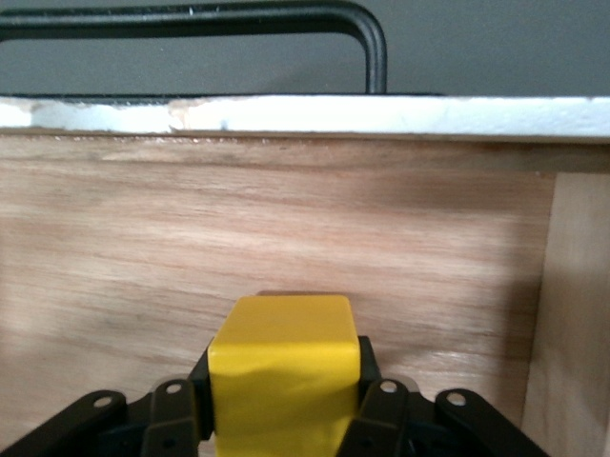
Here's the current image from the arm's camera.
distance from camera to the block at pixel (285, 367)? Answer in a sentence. By my estimate, the block at pixel (285, 367) is 5.1in from the camera.
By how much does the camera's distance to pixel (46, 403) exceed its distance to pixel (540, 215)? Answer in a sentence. The depth of pixel (46, 403) minus the depth of pixel (540, 215) comes out to 1.8in.
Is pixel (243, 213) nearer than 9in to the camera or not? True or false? true
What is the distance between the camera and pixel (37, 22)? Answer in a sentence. The camera sees pixel (37, 22) at a depth of 5.5in.
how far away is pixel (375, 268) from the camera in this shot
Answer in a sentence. Pixel (375, 268) lies at roughly 6.9in from the camera.
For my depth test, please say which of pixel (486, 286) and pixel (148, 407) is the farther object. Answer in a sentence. Of pixel (486, 286) and pixel (148, 407), the one with the larger depth is pixel (486, 286).
